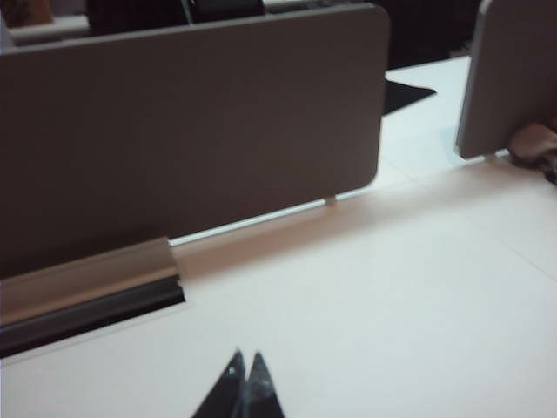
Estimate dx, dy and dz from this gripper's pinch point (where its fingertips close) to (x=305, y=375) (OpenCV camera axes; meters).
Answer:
(0.033, 0.165, 0.391)

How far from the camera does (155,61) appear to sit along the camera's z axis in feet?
1.741

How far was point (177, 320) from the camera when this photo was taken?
0.575 m

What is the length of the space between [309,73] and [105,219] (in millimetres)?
392

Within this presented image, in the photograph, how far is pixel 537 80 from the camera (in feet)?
2.661

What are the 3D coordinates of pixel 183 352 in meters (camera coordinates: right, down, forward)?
(-0.136, 0.189, 0.526)

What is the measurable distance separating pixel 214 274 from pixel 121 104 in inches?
11.57

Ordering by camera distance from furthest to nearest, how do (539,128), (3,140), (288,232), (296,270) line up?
(539,128) > (288,232) > (296,270) > (3,140)

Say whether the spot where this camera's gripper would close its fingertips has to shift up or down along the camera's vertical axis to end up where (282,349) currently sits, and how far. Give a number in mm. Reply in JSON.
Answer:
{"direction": "down", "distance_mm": 145}

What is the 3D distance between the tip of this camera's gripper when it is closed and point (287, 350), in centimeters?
44.8

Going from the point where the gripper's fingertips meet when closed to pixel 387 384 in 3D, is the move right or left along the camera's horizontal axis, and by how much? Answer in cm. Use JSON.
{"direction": "right", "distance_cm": 13.0}

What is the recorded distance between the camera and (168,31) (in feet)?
1.715

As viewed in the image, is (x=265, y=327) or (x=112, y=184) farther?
(x=112, y=184)

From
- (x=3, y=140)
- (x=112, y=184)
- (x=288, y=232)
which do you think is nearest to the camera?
(x=3, y=140)

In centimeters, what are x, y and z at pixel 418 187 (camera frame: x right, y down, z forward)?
(28.1, -4.8, 84.0)

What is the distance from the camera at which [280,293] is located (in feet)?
1.987

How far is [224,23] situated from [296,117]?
0.589 ft

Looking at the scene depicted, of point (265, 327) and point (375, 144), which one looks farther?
point (375, 144)

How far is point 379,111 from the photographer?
2.348 ft

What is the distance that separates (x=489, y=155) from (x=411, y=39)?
1.890m

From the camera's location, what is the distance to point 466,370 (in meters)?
0.477

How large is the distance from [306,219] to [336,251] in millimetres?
110

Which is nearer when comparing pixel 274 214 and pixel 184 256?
pixel 184 256

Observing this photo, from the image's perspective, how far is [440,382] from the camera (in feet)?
1.533

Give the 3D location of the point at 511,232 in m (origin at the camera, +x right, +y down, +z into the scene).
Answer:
(0.393, 0.038, 0.693)

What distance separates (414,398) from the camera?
0.453m

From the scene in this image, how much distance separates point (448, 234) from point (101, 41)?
0.611 metres
